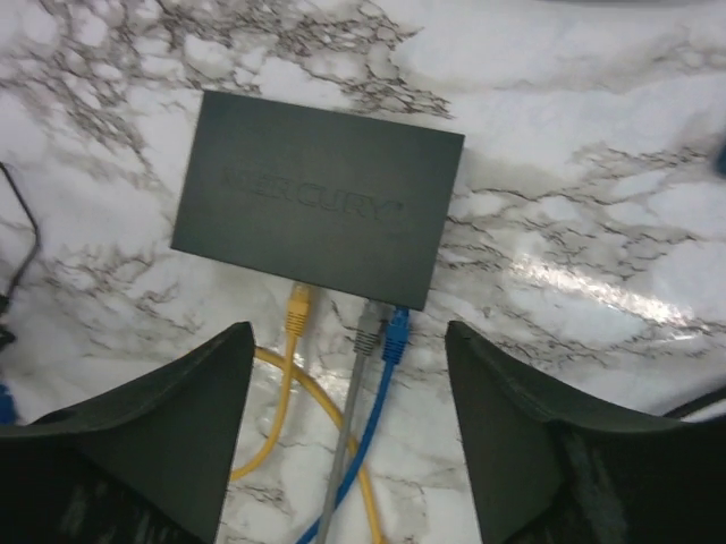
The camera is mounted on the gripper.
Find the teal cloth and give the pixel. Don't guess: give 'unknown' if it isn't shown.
unknown
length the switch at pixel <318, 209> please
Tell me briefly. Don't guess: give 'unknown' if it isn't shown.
Somewhere around 6.1 in.
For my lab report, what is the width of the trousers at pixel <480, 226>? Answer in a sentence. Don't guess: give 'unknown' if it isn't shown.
unknown
